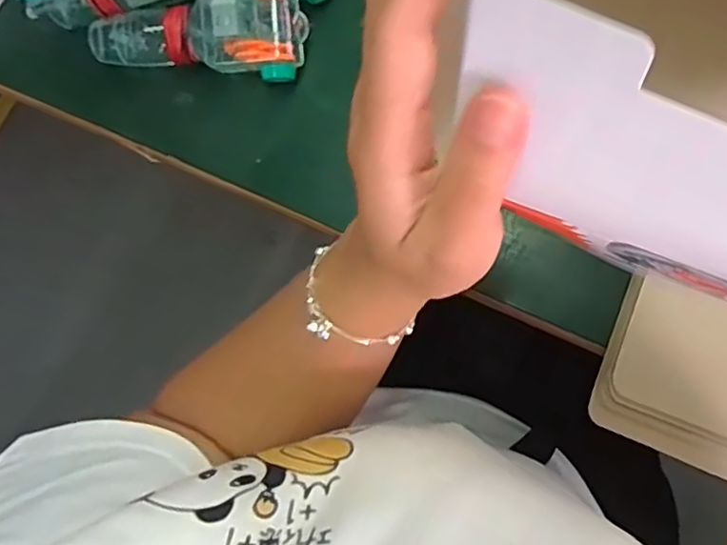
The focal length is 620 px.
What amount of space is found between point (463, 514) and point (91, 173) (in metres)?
1.245

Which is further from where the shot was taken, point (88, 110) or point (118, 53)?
point (88, 110)

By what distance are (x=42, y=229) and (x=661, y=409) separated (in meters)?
1.262

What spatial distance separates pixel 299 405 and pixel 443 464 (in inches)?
3.06

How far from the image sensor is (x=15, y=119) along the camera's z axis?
127.6 cm

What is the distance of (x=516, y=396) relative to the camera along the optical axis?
515 mm

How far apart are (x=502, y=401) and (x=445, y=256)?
1.160 ft

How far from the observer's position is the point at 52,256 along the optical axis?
4.395ft

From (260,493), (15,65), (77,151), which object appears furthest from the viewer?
(77,151)

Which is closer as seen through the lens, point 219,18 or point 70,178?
point 219,18

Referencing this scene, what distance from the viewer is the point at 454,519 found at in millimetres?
239

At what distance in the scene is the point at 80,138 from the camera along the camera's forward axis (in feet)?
4.256

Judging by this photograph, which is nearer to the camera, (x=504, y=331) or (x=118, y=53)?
(x=118, y=53)

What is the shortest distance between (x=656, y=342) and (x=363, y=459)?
17.3 cm

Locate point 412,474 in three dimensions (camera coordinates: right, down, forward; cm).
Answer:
(2.2, 7.5, 25.2)

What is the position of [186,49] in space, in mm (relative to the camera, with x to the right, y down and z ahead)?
(-102, -137, 386)

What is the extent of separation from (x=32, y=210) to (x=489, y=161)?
131.4 cm

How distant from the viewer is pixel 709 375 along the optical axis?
12.46 inches

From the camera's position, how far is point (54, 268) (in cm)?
134.8

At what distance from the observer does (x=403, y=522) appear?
0.769 feet

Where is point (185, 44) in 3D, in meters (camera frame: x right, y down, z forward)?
(-0.102, -0.139, 0.384)

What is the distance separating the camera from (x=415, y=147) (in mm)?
185

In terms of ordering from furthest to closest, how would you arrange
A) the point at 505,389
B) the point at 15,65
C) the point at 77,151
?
the point at 77,151 → the point at 505,389 → the point at 15,65
